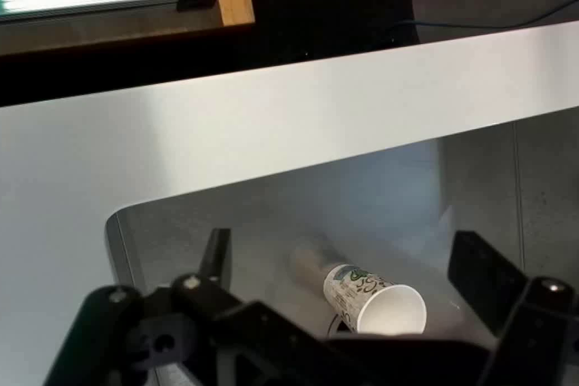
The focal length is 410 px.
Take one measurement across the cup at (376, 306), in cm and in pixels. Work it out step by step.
Physical span ~ 13.0 cm
Edges: (323, 286), (425, 325)
Span in pixels = sqrt((425 - 323)**2 + (325 - 286)**2) = 109 px
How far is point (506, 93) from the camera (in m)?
0.393
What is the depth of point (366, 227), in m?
0.553
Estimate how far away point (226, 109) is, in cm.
32.4
